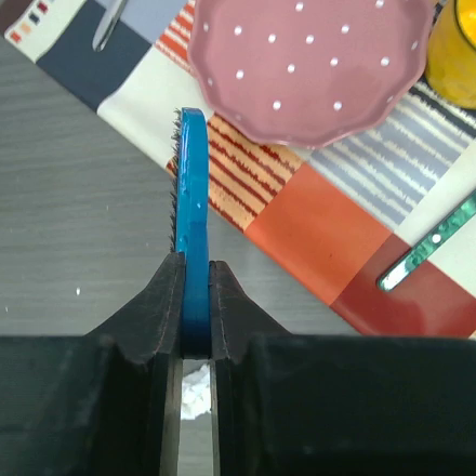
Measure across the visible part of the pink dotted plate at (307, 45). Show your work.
True span: about 19.1 cm
Edge pixels: (188, 51), (425, 51)
Apparent span = 425 - 188 = 237 px
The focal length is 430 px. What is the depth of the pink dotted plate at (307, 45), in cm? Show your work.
Depth = focal length * true span / apparent span = 430 * 19.1 / 237 = 34.7 cm
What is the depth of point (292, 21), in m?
0.36
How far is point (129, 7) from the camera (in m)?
0.41
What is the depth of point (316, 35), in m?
0.36
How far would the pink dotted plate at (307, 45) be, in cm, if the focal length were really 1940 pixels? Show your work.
Depth = focal length * true span / apparent span = 1940 * 19.1 / 237 = 156.3 cm
